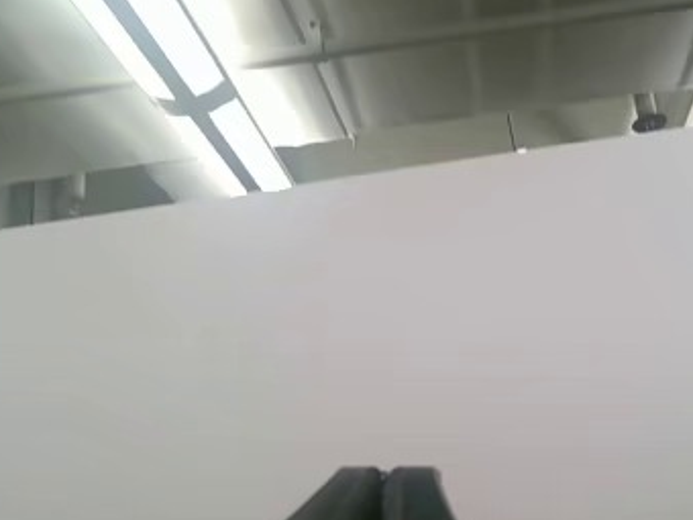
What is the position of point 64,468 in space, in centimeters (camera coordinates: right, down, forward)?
(-21.1, 15.9, 63.2)

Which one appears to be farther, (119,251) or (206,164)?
(206,164)

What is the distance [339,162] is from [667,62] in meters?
1.470

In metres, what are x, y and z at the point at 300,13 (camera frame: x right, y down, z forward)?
(-0.126, -0.730, 2.440)

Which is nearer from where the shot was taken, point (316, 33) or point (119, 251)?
point (119, 251)

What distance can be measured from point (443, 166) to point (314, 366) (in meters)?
0.190

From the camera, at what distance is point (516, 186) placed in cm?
61.7

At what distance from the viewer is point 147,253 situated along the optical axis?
0.683 m

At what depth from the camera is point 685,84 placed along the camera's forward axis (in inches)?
109.62

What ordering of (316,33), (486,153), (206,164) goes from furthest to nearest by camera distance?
1. (486,153)
2. (206,164)
3. (316,33)

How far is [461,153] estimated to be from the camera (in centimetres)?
352.9

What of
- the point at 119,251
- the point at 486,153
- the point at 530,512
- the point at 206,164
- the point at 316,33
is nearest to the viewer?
the point at 530,512

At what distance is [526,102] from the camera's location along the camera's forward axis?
290.6cm

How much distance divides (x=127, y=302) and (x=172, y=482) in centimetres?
15.4

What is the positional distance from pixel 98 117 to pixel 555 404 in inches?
105.55

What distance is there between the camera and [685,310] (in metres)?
0.542

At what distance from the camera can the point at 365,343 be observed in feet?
1.971

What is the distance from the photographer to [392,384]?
22.90 inches

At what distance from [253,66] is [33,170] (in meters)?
1.175

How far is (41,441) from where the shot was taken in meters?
0.646

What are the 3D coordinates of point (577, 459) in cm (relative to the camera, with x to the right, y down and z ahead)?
(15.9, 13.8, 52.4)

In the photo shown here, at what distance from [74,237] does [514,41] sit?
2078 mm

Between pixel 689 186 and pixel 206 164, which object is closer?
pixel 689 186
